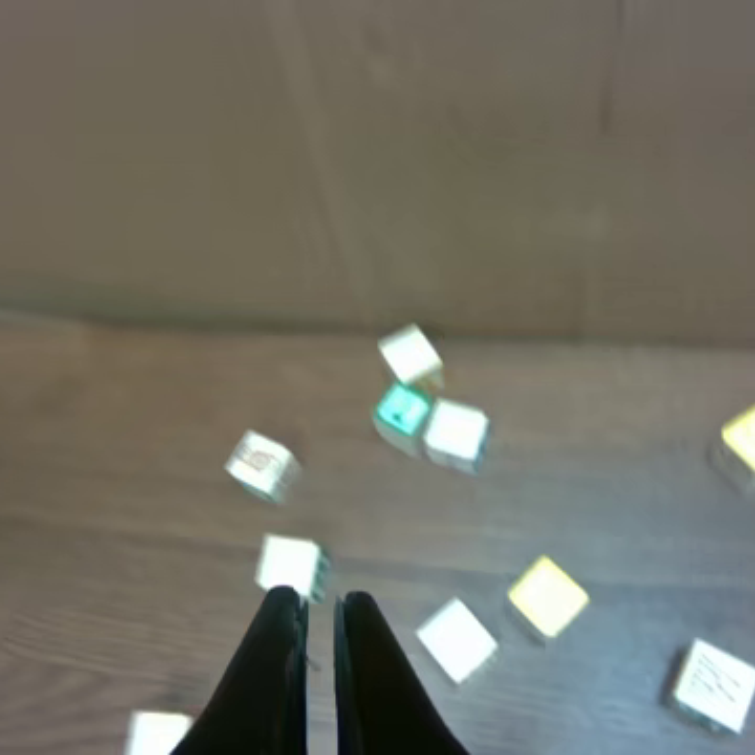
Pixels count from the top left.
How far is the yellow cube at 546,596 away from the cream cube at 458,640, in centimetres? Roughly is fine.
~5 centimetres
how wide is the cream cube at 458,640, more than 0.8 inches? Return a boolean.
true
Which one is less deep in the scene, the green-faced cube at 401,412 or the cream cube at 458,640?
The cream cube is closer to the camera.
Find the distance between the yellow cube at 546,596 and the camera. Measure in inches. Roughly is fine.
14 inches, roughly.
